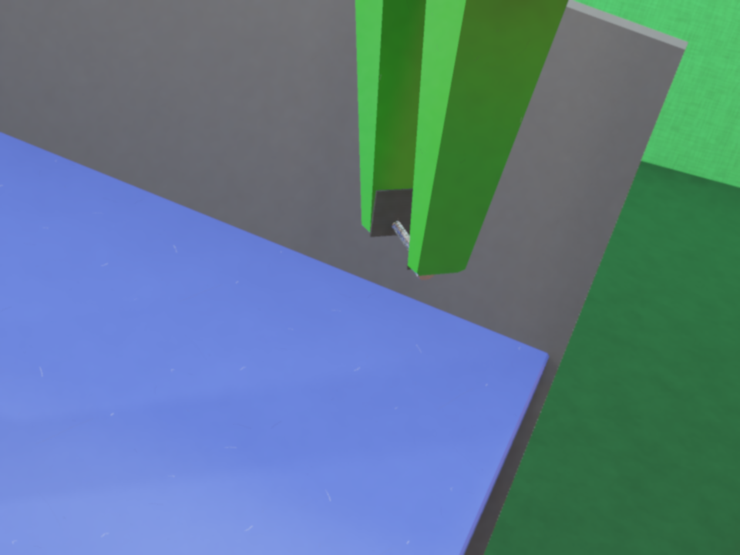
Which lies at a shorter distance from the camera: point (565, 21) or point (423, 112)?

point (423, 112)

Relative to the camera, is point (504, 164) nearer than point (484, 230)? Reply YES or NO.

YES

Is point (459, 72) out past 200 mm from the camera? Reply YES or NO.

YES

How far off is point (370, 63) from point (475, 230)? Use mm. A rough figure will do.

59

Tell me the distance between point (504, 164) and point (484, 230). Use mm. A rough figure will do.

699

Could you check if point (370, 63) is closer to the camera than 300 mm? Reply YES or NO.

NO

Estimate the camera's range to point (475, 230). Use mm. A rough figure will do.

418

